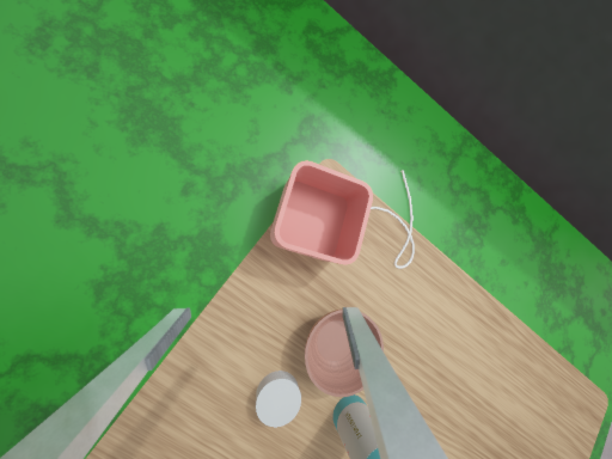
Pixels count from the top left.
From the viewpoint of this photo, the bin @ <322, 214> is 0.292 m away.
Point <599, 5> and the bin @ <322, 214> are 0.364 m apart.
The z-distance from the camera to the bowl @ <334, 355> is 0.281 m.
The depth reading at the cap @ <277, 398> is 0.250 m.
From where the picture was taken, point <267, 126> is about 0.289 m away.
